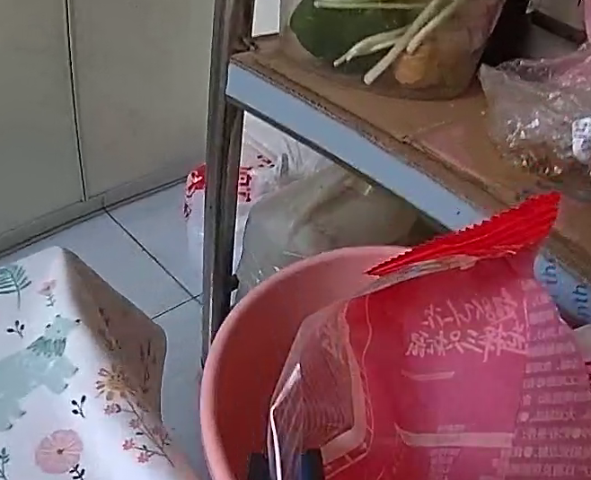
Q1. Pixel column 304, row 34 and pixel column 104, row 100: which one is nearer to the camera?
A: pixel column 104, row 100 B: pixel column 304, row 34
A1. B

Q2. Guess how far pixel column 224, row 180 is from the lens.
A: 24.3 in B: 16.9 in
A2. A

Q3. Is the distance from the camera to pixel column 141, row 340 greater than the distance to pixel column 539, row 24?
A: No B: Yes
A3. A

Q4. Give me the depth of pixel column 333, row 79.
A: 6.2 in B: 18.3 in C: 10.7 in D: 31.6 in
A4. B

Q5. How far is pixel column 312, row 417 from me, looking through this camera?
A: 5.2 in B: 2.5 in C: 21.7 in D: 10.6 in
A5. A

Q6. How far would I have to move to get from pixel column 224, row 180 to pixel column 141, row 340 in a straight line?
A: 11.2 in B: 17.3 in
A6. A

